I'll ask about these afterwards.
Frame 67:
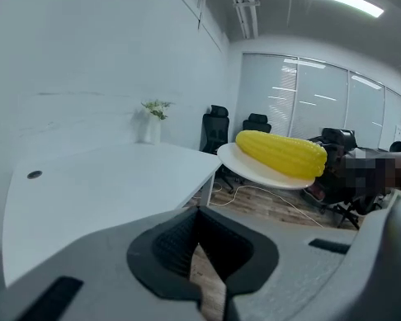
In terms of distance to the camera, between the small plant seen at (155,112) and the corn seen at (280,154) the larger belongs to the small plant.
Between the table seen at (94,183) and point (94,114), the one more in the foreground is the table seen at (94,183).
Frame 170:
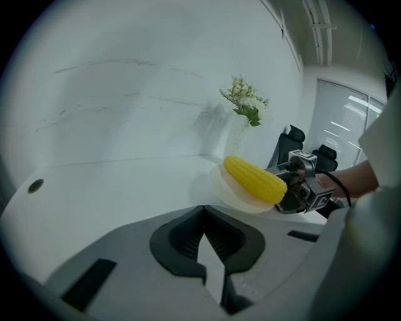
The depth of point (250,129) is 578 mm.
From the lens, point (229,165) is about 213 mm away.
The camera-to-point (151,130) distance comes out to 296 mm.
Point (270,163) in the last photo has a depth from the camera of 1184 mm.
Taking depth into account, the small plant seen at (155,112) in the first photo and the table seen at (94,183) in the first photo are 603 mm apart.
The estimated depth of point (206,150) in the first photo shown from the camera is 1864 mm.
